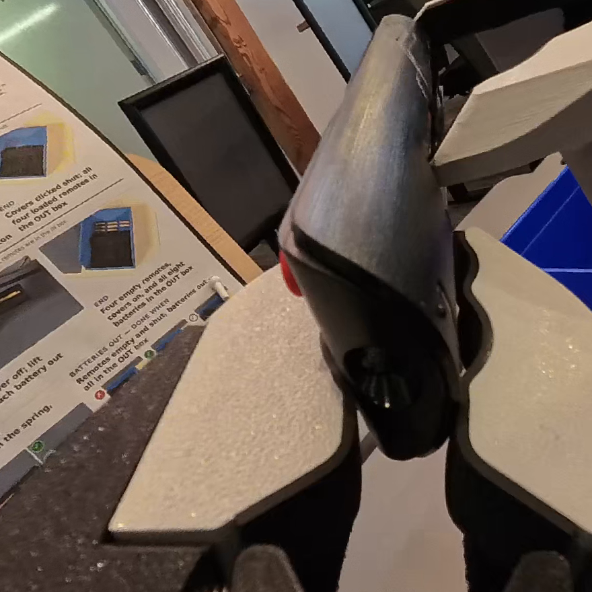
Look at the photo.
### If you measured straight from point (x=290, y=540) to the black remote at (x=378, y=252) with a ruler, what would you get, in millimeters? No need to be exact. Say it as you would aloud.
thirty-nine millimetres

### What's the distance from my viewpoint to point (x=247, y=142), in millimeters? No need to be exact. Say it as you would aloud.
one thousand forty-five millimetres

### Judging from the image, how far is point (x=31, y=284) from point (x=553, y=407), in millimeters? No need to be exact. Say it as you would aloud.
four hundred thirty-two millimetres

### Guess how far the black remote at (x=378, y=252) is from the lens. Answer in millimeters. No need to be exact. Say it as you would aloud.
seventy-two millimetres

